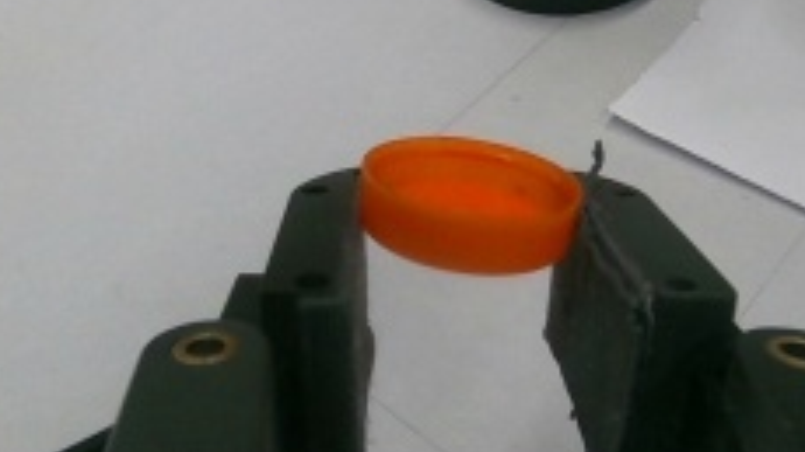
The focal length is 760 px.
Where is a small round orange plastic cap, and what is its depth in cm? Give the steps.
Pixel: (463, 176)
Opposite edges: (363, 193), (575, 219)
Size in the image = sqrt((575 - 363)^2 + (219 - 193)^2) = 214 px
Actual size: about 2.9 cm
Distance = focal length * actual size / size in the image = 760 * 2.9 / 214 = 10.3 cm
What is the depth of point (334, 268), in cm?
8.6
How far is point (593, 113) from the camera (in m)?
0.209
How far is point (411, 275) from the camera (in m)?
0.184
